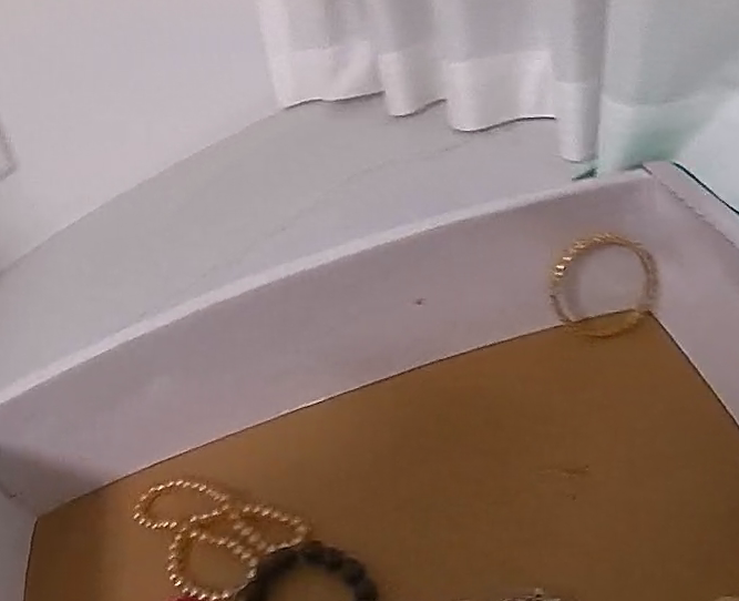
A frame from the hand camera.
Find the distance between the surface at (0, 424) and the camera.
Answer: The camera sees the surface at (0, 424) at a depth of 377 mm.
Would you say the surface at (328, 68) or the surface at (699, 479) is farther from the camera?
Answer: Measured from the camera, the farther of the surface at (328, 68) and the surface at (699, 479) is the surface at (328, 68).
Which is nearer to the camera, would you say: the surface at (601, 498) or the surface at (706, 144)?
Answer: Measured from the camera, the closer of the surface at (601, 498) and the surface at (706, 144) is the surface at (601, 498).
